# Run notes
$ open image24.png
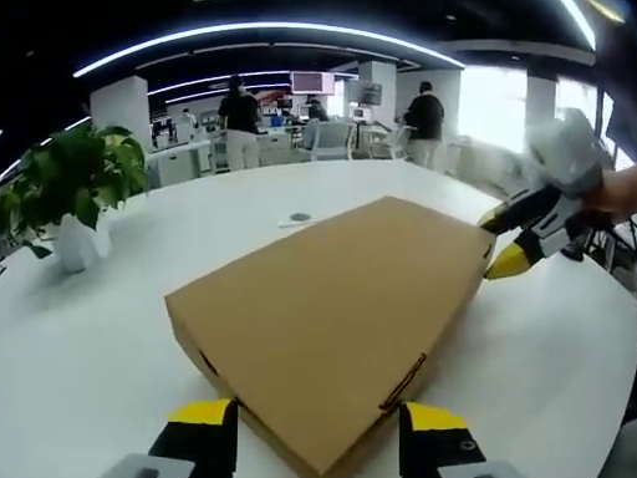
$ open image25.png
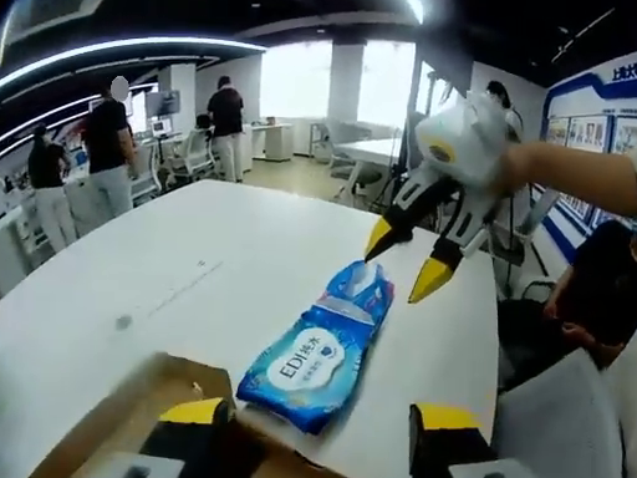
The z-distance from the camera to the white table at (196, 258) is 0.54 metres.
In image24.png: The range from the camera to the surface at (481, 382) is 0.18 metres.
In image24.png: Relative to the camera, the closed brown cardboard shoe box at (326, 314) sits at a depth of 0.13 metres.
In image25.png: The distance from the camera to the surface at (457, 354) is 0.34 metres.
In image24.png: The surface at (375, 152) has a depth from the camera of 3.09 metres.
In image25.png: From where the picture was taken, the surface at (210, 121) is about 2.60 metres away.
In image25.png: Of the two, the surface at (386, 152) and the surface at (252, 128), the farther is the surface at (252, 128).
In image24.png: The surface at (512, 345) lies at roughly 0.22 metres from the camera.
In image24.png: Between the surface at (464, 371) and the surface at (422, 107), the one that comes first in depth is the surface at (464, 371).
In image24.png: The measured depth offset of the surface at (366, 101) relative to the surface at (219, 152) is 0.54 metres.
